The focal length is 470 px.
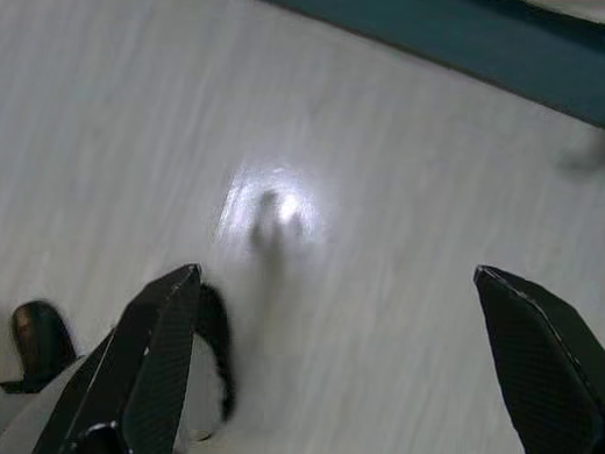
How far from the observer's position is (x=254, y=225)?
0.630m

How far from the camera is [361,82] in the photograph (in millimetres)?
638

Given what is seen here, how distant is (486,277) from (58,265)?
65.4cm

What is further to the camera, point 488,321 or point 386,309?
point 386,309

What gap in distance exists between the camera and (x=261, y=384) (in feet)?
2.079

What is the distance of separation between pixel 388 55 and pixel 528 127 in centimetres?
21.9

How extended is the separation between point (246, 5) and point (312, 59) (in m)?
0.125

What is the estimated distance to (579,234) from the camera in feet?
2.137

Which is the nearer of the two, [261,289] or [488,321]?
[488,321]

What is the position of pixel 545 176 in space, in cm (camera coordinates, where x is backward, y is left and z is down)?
(-64.9, -33.7, -7.0)

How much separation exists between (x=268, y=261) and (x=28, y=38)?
0.459 m

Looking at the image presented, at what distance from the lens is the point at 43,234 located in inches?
25.37

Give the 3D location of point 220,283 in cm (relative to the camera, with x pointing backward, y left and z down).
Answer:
(-62.3, 10.8, 7.4)

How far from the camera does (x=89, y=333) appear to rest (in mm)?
636

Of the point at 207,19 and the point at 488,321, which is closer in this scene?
the point at 488,321

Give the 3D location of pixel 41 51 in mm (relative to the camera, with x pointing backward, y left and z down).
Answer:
(-653, 367, -246)

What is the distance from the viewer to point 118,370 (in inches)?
2.96

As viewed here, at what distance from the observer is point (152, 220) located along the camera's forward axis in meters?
0.650

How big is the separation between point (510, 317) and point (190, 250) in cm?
59.3

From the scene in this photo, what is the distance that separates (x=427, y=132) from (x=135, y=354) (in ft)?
2.021

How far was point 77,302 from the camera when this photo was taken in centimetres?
64.0
